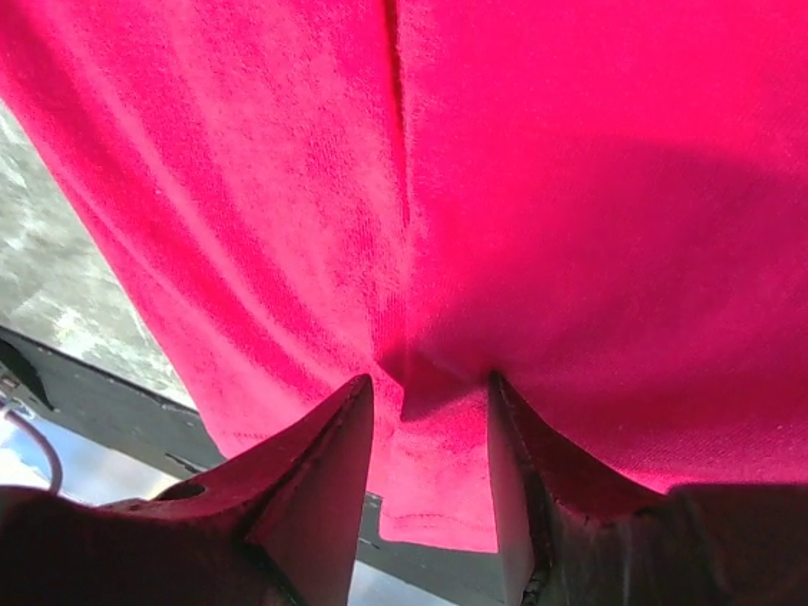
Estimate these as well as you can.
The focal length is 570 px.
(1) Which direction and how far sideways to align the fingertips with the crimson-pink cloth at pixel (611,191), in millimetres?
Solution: right 34
